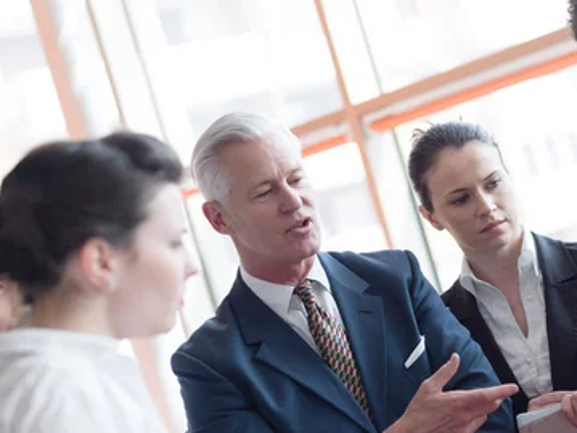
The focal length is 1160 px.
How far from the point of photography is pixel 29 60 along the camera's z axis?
5.78 meters

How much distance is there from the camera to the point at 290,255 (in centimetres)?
246

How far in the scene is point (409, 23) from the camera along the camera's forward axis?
440 centimetres

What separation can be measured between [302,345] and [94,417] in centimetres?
100

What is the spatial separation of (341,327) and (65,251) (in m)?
1.00

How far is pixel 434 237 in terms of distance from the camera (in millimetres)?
4431

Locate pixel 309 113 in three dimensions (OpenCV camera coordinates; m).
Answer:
(0.09, -0.42, 4.73)

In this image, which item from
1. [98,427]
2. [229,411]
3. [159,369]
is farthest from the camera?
[159,369]

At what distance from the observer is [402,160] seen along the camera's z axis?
4.45 metres

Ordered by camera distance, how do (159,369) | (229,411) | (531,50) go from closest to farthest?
(229,411)
(531,50)
(159,369)

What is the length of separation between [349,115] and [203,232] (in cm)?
106

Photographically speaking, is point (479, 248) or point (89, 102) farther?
point (89, 102)

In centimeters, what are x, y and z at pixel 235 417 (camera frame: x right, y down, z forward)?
(-11, 41, 234)

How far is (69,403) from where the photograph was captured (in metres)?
1.45

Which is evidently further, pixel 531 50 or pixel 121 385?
pixel 531 50

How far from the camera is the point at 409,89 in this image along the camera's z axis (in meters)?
4.24

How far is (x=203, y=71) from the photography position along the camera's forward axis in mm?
5139

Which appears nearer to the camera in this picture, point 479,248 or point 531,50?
point 479,248

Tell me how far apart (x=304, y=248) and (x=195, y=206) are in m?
2.75

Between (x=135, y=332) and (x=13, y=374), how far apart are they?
187 mm

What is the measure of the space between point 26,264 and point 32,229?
0.16ft

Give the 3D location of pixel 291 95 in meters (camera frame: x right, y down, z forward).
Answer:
(0.01, -0.50, 4.81)

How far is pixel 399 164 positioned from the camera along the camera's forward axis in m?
4.45
